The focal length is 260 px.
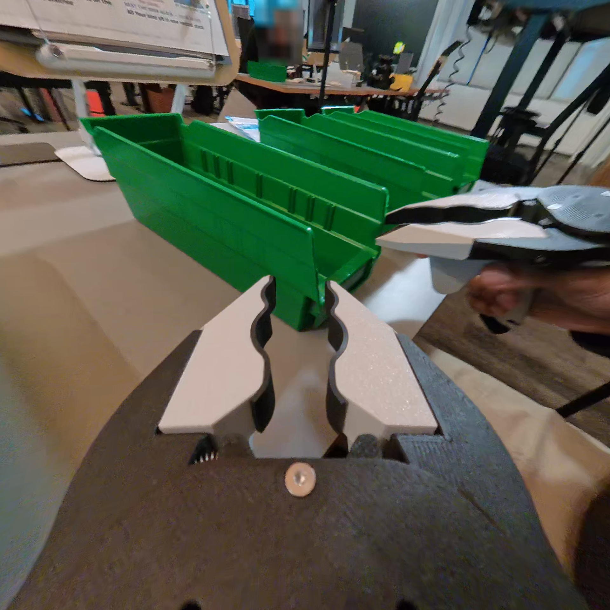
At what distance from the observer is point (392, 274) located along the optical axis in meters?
0.30

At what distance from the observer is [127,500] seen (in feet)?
0.17

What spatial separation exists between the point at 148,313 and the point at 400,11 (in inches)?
277.68

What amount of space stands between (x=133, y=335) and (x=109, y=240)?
5.83 inches

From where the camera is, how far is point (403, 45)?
4.70 m

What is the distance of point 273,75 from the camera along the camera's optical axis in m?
2.20

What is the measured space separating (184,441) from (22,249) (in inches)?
13.05

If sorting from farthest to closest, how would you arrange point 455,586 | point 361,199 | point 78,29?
point 78,29 → point 361,199 → point 455,586

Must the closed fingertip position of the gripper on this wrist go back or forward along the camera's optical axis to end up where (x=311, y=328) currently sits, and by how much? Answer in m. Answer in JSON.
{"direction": "forward", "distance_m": 0.075}

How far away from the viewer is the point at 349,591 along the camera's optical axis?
0.04 m

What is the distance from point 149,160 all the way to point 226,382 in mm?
225

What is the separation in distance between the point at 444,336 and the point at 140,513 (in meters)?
1.40

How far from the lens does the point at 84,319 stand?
0.20m

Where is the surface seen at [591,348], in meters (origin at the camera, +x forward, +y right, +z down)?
(0.227, 0.254, 0.039)

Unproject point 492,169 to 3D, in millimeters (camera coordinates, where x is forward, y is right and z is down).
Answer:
(1698, 1245, -901)

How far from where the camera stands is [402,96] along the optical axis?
320.8 centimetres

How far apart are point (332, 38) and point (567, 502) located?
5.565 feet

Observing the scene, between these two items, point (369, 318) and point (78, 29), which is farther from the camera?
point (78, 29)

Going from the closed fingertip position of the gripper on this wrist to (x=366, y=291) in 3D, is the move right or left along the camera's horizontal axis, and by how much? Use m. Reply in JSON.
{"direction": "right", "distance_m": 0.066}

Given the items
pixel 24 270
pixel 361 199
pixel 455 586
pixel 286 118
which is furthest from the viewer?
pixel 286 118

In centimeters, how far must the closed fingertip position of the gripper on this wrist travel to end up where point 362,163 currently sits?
23.2

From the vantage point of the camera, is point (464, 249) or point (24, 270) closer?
point (464, 249)

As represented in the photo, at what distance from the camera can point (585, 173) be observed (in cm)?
372.8

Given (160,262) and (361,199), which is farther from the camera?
(160,262)

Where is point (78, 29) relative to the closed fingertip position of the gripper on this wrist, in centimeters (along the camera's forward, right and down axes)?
(13.7, -25.6, -29.7)

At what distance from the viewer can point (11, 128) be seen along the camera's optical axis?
96.57 inches

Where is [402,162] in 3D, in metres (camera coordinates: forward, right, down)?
(0.275, 0.105, -0.153)
